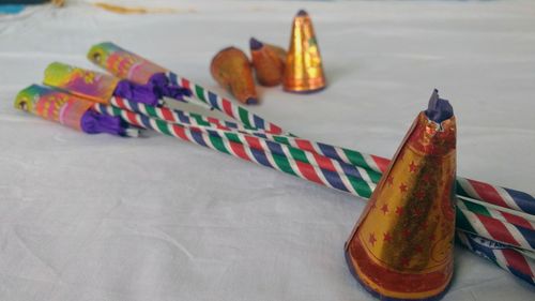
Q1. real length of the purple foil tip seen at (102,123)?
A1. 0.029 m

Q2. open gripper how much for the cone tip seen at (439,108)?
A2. 0.011 m

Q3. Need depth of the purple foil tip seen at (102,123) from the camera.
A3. 0.467 m

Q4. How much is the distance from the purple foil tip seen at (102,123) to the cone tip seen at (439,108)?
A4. 0.235 m

